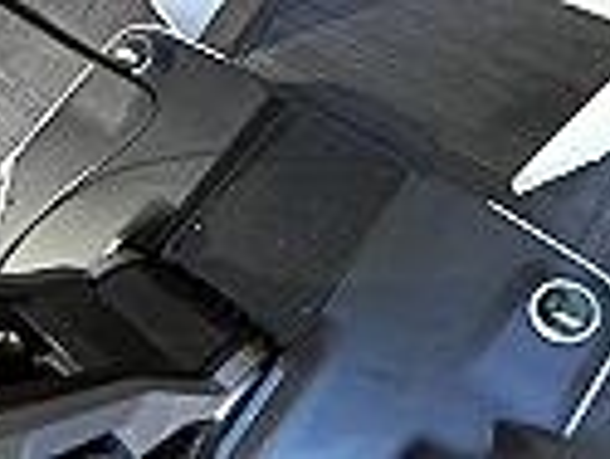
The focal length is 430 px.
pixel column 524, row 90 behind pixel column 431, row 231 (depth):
27.7 centimeters
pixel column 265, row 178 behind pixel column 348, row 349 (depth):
9.9 centimeters
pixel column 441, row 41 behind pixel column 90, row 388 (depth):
52.6 centimeters
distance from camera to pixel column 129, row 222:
47.3 centimeters
